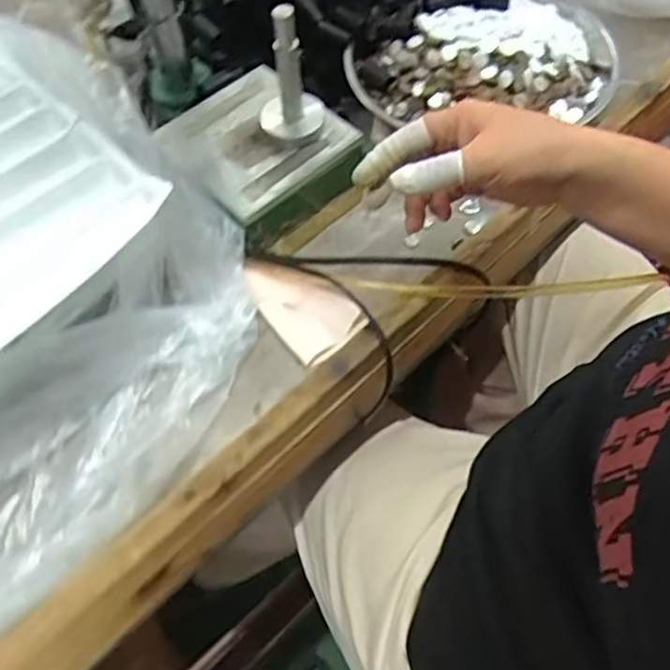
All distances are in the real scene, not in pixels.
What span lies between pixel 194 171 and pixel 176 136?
39mm

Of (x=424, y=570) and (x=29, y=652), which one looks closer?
(x=29, y=652)

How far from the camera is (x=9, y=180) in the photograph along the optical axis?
0.405 m

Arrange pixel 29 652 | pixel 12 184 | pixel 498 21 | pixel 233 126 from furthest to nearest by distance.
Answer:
pixel 498 21 → pixel 233 126 → pixel 12 184 → pixel 29 652

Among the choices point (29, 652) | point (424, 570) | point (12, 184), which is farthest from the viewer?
point (424, 570)

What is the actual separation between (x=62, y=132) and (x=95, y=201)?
0.056 metres

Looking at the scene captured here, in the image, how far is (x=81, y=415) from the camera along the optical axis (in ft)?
1.487

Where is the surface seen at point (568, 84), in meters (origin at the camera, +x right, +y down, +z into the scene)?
(0.198, -0.212, 0.579)

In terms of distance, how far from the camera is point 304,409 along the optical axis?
43.7 cm

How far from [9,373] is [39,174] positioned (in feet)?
0.420

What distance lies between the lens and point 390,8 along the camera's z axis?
60.9 cm

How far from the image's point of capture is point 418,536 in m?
0.476

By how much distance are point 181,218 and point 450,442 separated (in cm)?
28.1

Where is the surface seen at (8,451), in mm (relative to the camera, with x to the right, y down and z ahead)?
(-213, 76, 439)

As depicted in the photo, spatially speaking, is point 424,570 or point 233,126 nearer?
point 424,570

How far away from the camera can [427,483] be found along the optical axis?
0.518 metres

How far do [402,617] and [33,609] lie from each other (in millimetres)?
229

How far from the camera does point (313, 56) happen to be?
1.910ft

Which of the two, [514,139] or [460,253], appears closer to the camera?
[514,139]

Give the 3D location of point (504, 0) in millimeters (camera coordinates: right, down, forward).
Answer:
(152, -299, 613)

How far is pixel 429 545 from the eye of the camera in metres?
0.464

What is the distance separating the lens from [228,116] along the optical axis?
54.1cm

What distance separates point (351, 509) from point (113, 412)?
0.631 ft
